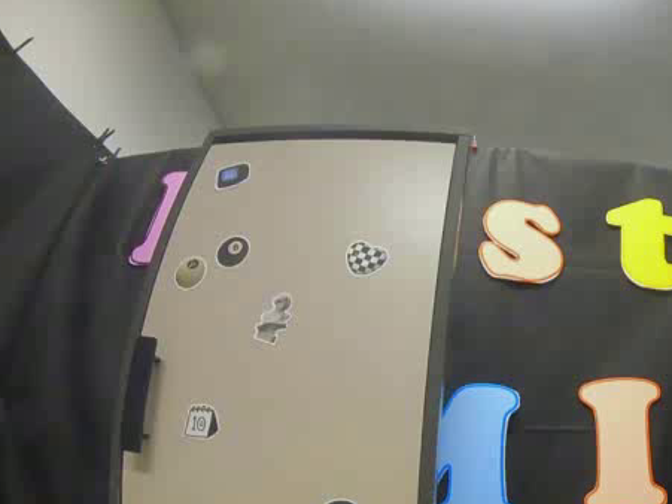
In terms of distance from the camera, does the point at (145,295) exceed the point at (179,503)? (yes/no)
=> yes
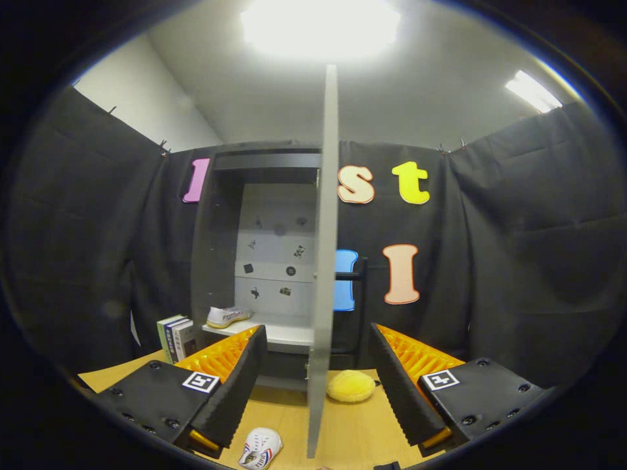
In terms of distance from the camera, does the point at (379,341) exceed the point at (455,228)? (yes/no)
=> no
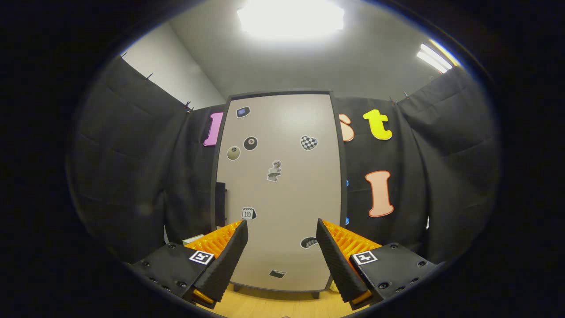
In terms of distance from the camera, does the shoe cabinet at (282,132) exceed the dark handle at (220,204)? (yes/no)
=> yes
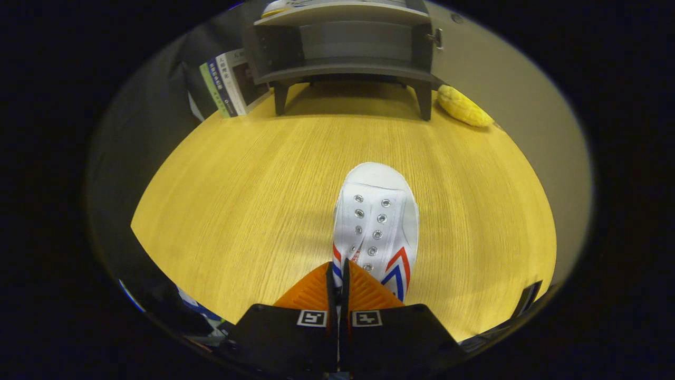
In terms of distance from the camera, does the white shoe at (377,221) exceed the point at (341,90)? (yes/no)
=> no
